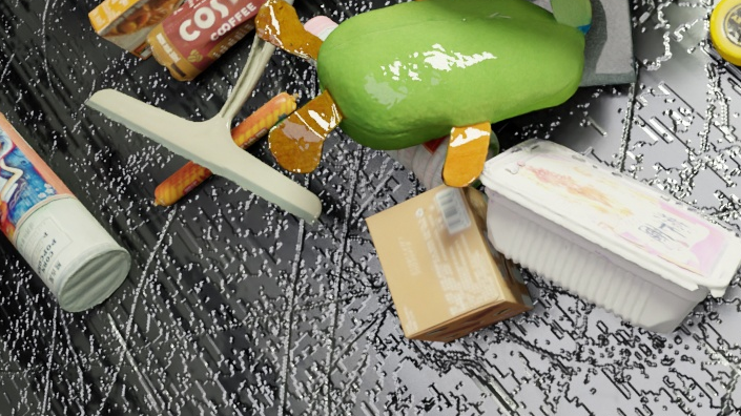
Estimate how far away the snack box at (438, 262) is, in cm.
71.1
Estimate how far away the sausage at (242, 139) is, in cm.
84.8
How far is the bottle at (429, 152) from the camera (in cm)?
78.3
